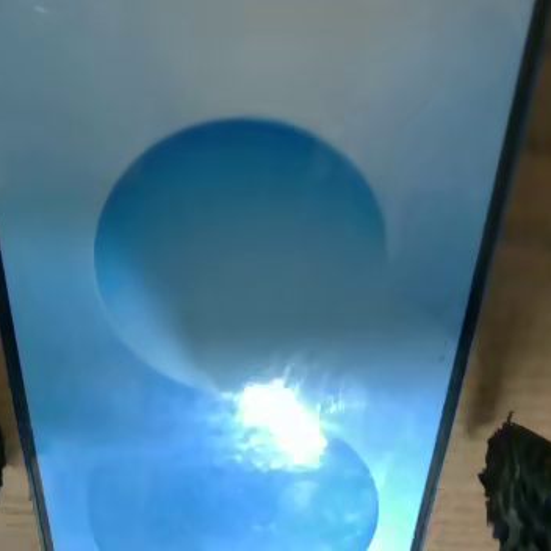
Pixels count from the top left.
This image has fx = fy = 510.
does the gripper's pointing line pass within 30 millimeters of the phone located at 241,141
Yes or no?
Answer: No
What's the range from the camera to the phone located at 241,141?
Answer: I'd say 73 millimeters.
